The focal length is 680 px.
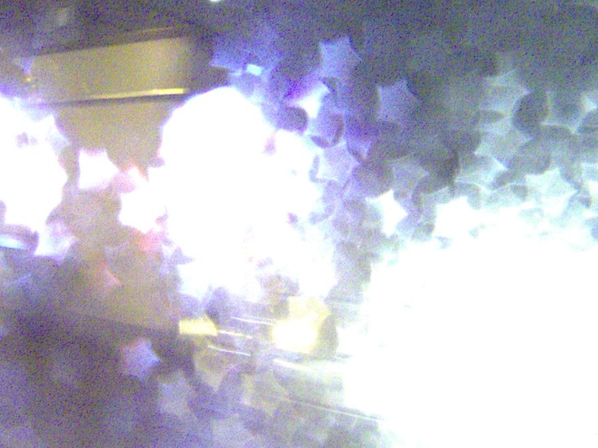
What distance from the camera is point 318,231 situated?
44.1ft

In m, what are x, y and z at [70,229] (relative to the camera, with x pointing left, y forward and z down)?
(3.62, 10.47, 0.07)

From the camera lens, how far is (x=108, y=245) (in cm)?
999

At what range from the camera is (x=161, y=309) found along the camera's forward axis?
966 cm

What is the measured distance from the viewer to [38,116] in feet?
36.5

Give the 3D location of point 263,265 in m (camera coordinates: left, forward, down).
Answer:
(0.64, 11.89, 0.69)

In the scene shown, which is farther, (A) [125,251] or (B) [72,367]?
(A) [125,251]

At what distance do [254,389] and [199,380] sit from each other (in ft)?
2.13

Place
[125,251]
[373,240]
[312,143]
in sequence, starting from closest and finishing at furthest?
[125,251] → [312,143] → [373,240]

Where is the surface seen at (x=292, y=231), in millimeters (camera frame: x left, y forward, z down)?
(140, 12661, 151)

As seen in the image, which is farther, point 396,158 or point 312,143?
point 396,158

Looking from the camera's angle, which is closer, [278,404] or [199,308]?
[278,404]

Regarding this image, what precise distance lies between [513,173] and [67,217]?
62.5 m

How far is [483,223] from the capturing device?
22.7 m

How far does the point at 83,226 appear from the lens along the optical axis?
33.9 ft

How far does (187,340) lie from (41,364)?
2771 millimetres

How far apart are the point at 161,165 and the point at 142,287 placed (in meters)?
1.69

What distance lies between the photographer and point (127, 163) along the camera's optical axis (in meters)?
9.95

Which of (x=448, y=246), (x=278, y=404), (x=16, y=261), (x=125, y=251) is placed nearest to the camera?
(x=278, y=404)

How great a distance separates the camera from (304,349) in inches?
430

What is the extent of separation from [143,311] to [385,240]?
26.4 ft

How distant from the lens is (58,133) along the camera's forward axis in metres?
10.8

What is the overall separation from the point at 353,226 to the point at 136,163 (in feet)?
19.9
